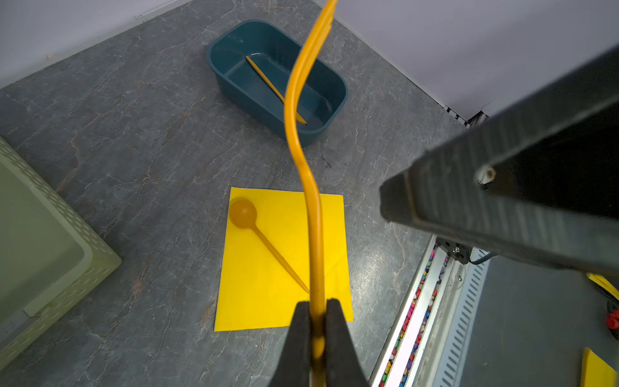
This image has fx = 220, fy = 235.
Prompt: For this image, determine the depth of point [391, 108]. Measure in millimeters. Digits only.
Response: 533

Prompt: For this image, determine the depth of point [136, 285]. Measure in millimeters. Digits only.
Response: 297

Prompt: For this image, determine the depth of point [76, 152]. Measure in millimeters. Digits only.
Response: 334

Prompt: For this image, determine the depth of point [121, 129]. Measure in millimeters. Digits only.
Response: 361

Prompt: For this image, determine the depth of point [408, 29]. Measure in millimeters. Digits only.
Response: 538

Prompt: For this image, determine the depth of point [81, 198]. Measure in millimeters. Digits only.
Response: 315

